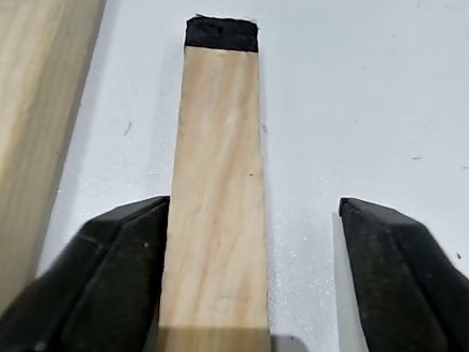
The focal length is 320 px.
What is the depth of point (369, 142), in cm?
11.4
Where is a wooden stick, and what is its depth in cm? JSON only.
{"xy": [214, 333], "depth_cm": 7.4}
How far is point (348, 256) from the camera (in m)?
0.10
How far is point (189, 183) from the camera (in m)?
0.09
